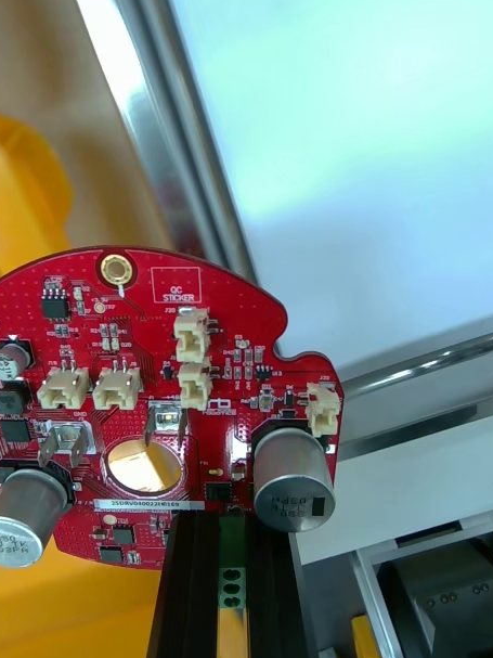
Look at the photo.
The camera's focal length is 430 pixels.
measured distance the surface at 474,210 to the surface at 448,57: 6.2 cm
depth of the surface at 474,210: 18.8 cm
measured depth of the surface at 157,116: 14.3 cm
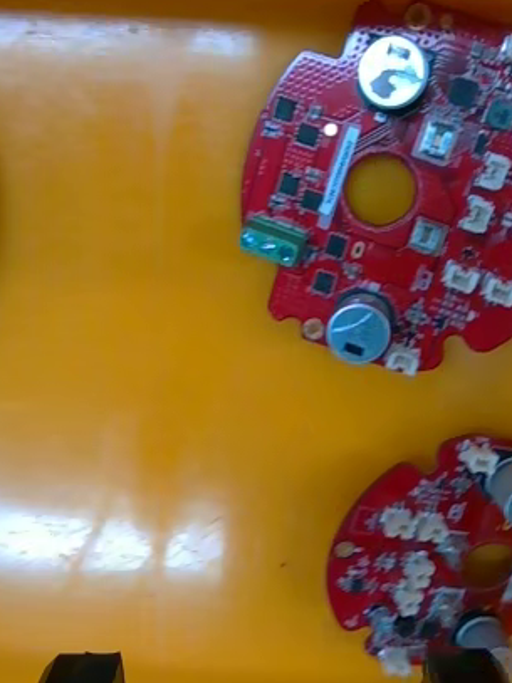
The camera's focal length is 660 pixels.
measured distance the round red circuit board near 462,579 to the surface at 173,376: 11.5 cm
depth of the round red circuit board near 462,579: 21.2 cm
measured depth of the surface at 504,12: 16.0 cm
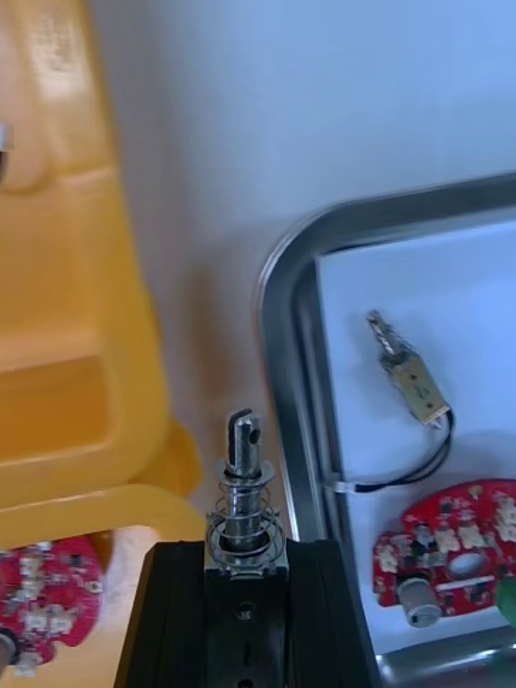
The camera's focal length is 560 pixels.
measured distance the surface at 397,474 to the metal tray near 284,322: 10.2 cm
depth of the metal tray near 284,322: 20.3 cm
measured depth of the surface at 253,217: 21.5 cm
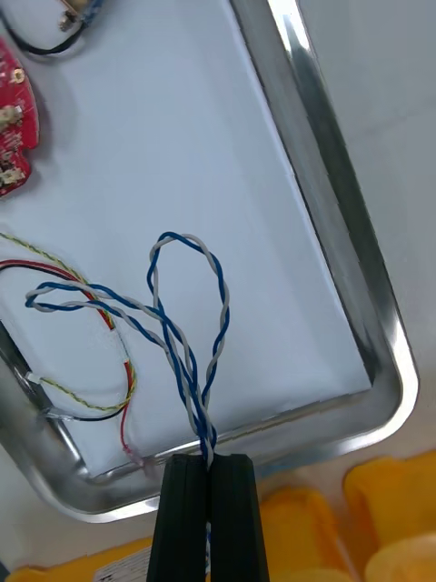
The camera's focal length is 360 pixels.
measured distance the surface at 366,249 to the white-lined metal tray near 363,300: 3.3 cm
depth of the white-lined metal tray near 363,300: 19.9 cm
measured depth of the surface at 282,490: 26.7 cm
